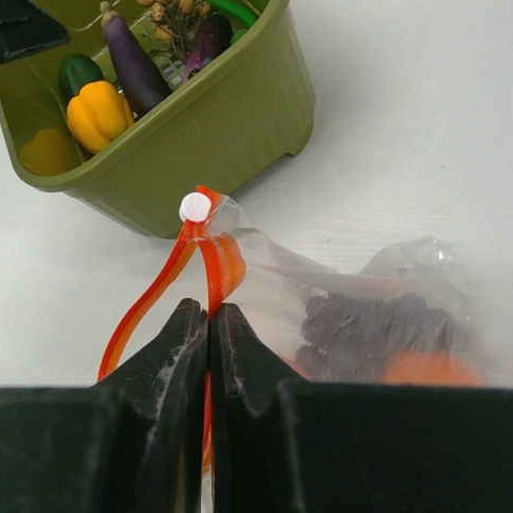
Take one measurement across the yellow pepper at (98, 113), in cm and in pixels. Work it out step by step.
Physical size ~ 6.8 cm
Endpoints: (74, 134), (121, 95)
Size in the image = sqrt((121 - 74)**2 + (134 - 95)**2) = 61 px
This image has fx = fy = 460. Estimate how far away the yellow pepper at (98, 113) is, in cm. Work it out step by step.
Depth = focal length * physical size / size in the image = 460 * 6.8 / 61 = 51.3 cm
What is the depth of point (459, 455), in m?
0.03
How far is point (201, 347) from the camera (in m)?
0.11
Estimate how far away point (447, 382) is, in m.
0.33
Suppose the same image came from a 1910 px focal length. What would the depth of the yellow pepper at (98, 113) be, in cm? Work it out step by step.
Depth = focal length * physical size / size in the image = 1910 * 6.8 / 61 = 212.9 cm
